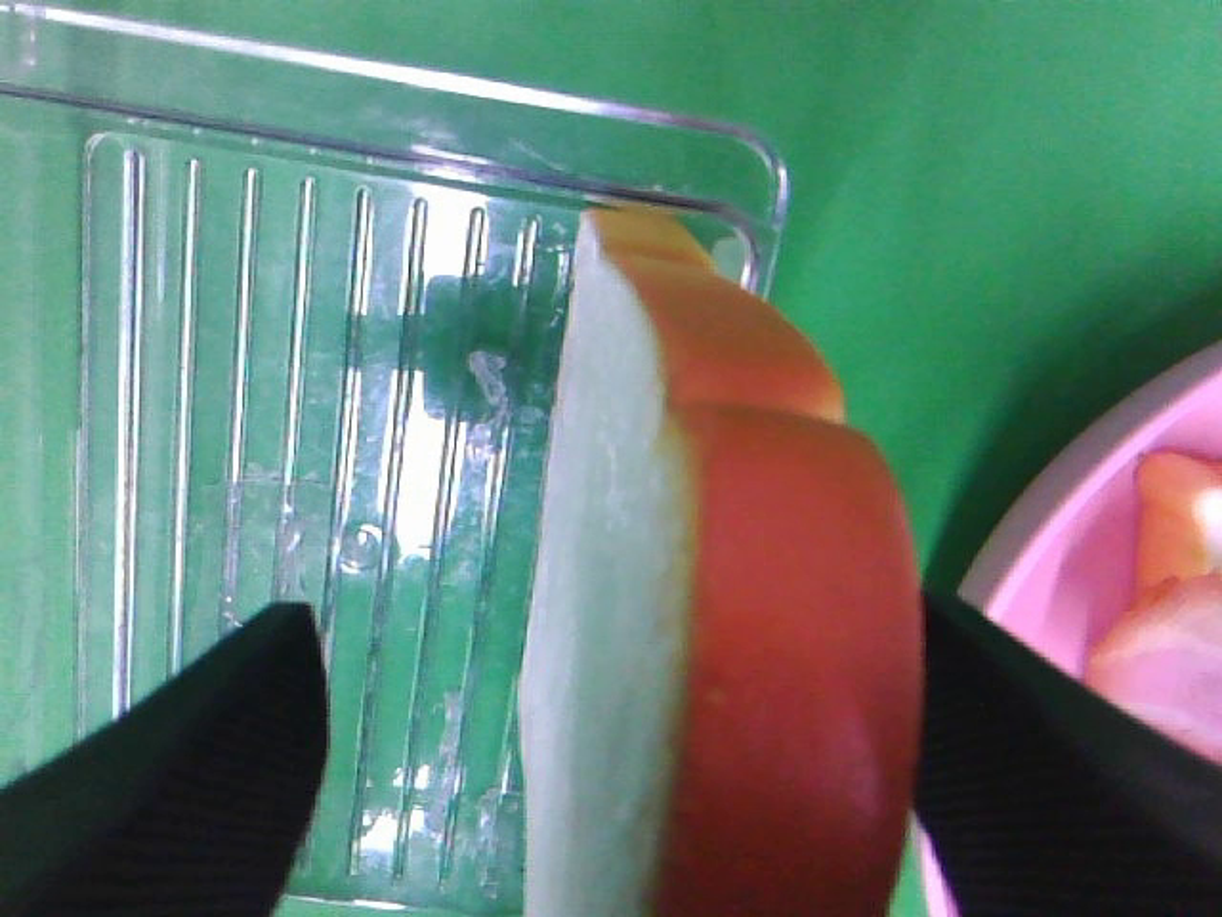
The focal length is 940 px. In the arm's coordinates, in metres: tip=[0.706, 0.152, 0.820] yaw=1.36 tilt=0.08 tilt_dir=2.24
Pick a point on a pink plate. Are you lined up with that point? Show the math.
Pink plate: at (1051, 577)
Where the gripper would land: (603, 637)
Error right in the picture ~ 0.102 m
Error up in the picture ~ -0.026 m (as if seen from straight overhead; perspective puts the point's pixel above the landing spot)
Picture right, in the arm's axes = (cos(yaw), sin(yaw)) = (cos(1.36), sin(1.36)) = (0.209, 0.978)
Picture up, in the arm's axes = (-sin(yaw), cos(yaw)) = (-0.978, 0.209)
Move = error right * picture right + error up * picture up = 0.102 * (0.209, 0.978) + (-0.026) * (-0.978, 0.209) = (0.047, 0.094) m
New position = tip + move = (0.706, 0.152) + (0.047, 0.094) = (0.753, 0.246) m
Distance to move = sqrt(0.047**2 + 0.094**2) = 0.105 m
Lined up (within 0.02 m)? 0.105 >= 0.02, so no
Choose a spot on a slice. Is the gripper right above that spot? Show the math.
Slice: at (722, 660)
Where the gripper would land: (603, 637)
Error right in the picture ~ 0.006 m
Error up in the picture ~ 0.027 m (as if seen from straight overhead; perspective puts the point's pixel below the landing spot)
Picture right, in the arm's axes = (cos(yaw), sin(yaw)) = (cos(1.36), sin(1.36)) = (0.209, 0.978)
Picture up, in the arm's axes = (-sin(yaw), cos(yaw)) = (-0.978, 0.209)
Move = error right * picture right + error up * picture up = 0.006 * (0.209, 0.978) + 0.027 * (-0.978, 0.209) = (-0.025, 0.012) m
New position = tip + move = (0.706, 0.152) + (-0.025, 0.012) = (0.681, 0.164) m
Distance to move = sqrt((-0.025)**2 + 0.012**2) = 0.028 m
Lined up (within 0.02 m)? 0.028 >= 0.02, so no
